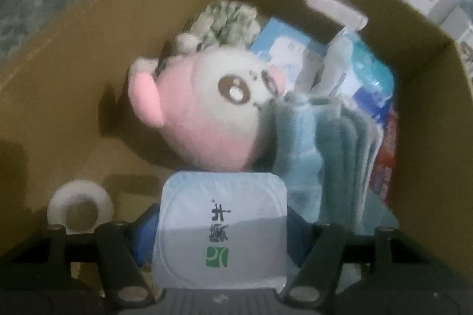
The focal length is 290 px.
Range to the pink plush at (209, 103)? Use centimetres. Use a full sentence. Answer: The distance between the lens and the pink plush at (209, 103) is 16.7 cm.
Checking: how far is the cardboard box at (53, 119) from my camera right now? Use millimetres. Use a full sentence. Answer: Measured from the camera, the cardboard box at (53, 119) is 143 mm away.
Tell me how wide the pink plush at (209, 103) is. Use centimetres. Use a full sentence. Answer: Width-wise, the pink plush at (209, 103) comes in at 8.7 cm.
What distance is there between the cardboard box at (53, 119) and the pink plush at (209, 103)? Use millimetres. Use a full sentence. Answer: The direct distance between the cardboard box at (53, 119) and the pink plush at (209, 103) works out to 90 mm.
